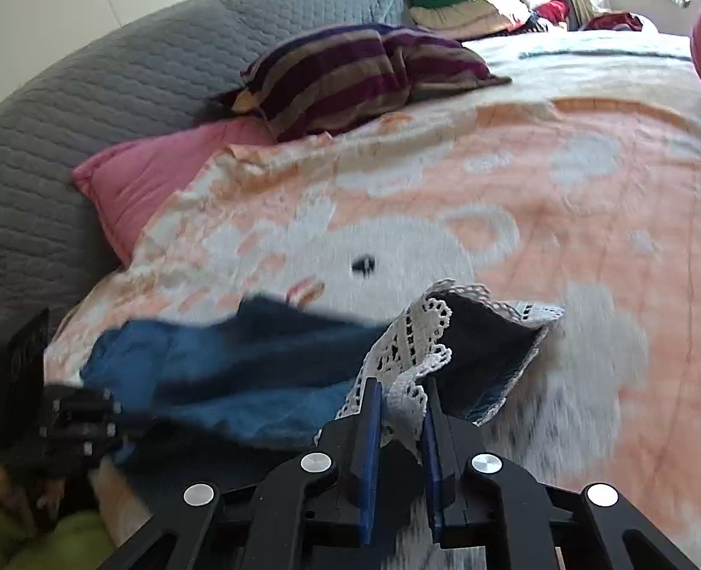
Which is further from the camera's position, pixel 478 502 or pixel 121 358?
pixel 121 358

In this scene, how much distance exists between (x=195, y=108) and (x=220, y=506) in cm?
109.8

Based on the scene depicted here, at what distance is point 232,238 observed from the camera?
0.609m

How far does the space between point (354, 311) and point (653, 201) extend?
0.325m

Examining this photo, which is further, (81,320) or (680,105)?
(81,320)

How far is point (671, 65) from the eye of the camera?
21.99 inches

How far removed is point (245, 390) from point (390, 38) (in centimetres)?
85.4

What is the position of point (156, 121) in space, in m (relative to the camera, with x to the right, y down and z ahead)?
(-0.533, -0.439, 0.854)

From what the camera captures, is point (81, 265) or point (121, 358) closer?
point (121, 358)

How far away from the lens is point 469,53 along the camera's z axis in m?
0.771

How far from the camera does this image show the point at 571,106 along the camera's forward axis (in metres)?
0.492

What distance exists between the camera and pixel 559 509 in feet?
0.197

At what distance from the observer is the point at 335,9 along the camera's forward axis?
1228 millimetres

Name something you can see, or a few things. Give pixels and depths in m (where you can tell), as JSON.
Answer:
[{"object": "lace hem", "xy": [413, 339]}, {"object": "grey quilted pillow", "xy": [89, 113]}, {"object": "pink pillow", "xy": [163, 168], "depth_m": 0.754}]

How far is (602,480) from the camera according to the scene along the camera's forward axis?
0.145m

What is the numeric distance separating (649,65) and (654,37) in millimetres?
530

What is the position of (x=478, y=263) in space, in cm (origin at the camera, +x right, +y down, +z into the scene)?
(11.6, -2.0, 32.9)

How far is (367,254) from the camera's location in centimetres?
40.8
